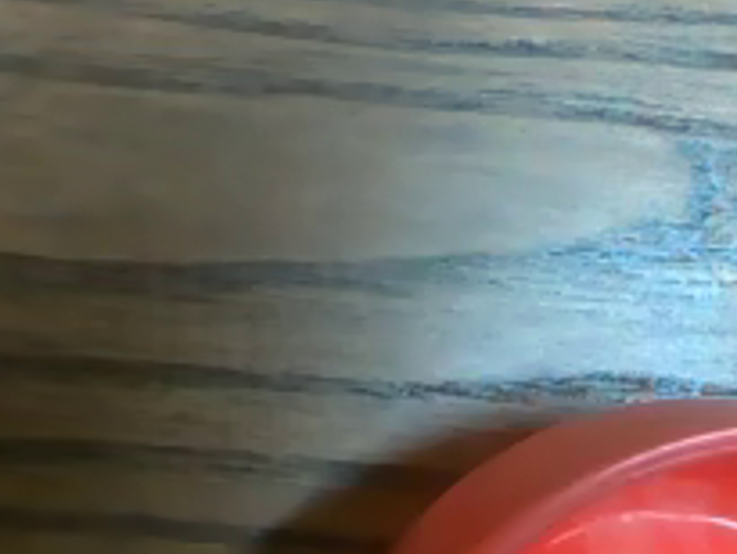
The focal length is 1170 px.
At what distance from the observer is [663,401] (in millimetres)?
111

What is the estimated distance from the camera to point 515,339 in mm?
112

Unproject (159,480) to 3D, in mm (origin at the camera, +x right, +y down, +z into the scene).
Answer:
(-19, 19, 109)

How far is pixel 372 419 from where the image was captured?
111 millimetres

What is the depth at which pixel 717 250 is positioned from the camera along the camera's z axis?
0.114m

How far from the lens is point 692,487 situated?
0.344ft

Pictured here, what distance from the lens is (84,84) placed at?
0.113m

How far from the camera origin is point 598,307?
0.113 m

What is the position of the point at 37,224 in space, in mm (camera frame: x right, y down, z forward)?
(-32, -5, 112)

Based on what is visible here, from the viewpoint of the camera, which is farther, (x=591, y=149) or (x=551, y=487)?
(x=591, y=149)

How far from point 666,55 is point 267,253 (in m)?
0.044

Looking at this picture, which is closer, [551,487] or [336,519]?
[551,487]

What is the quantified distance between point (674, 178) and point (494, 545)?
48 mm

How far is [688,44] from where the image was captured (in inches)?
4.59

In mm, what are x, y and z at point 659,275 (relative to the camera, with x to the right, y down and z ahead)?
(28, 0, 114)

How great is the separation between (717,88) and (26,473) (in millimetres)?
76

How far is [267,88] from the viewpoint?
0.114 meters

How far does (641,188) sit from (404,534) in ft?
0.132
